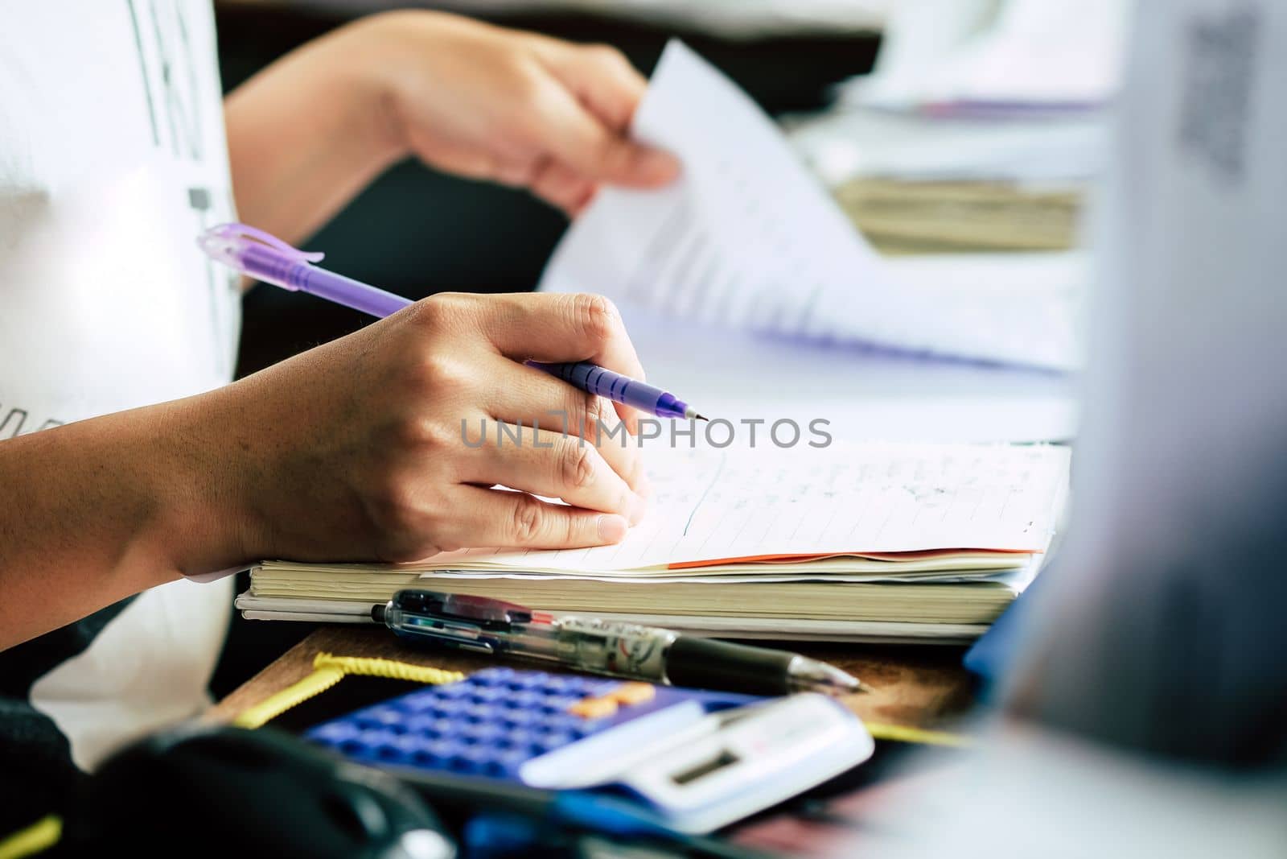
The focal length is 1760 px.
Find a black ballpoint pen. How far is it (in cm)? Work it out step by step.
Position in the image: (606, 646)
Edges: (375, 608), (865, 689)
Size in the image = √((865 - 375)² + (689 - 608)²) = 497 px
True size ≈ 11.3 cm
Depth = focal length · true size / size in the image = 1760 · 11.3 / 497 = 40.0 cm
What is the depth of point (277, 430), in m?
0.45
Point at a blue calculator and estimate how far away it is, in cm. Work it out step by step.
Position in the image: (610, 742)
Edges: (309, 730), (869, 753)
Size in the image = √((869 - 309)² + (753 - 730)²) = 560 px
True size ≈ 11.3 cm
Depth = focal length · true size / size in the image = 1760 · 11.3 / 560 = 35.5 cm
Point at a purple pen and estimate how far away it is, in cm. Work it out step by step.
Position in the image: (379, 302)
Edges: (201, 236), (703, 418)
Size in the image = √((703 - 201)² + (418 - 236)²) = 534 px
True size ≈ 16.0 cm
Depth = focal length · true size / size in the image = 1760 · 16.0 / 534 = 52.7 cm
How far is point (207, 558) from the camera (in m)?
0.45
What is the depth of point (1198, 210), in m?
0.29
